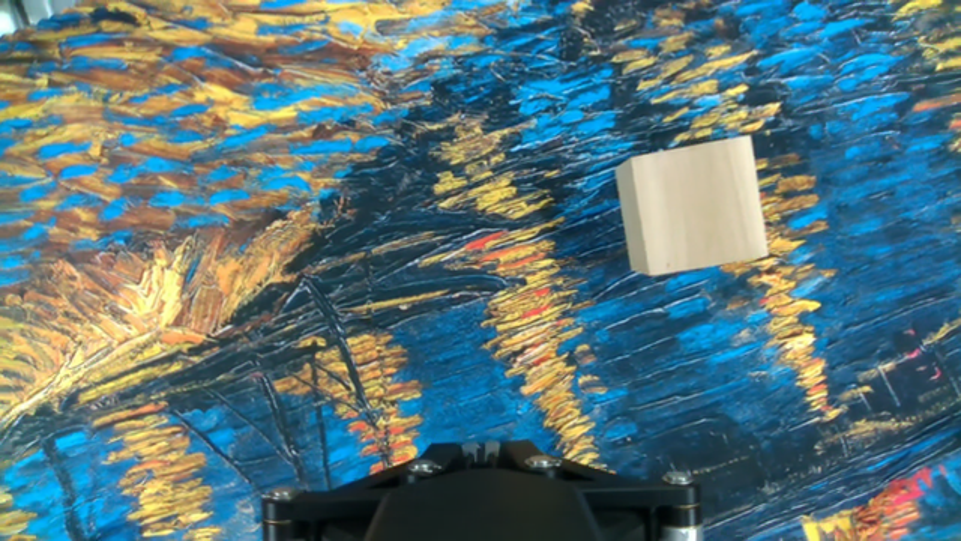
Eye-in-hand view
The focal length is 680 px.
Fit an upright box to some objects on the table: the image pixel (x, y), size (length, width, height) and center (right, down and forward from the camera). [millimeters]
1. wooden cube: [695, 206]; [63, 60, 59]; [108, -33, 365] mm

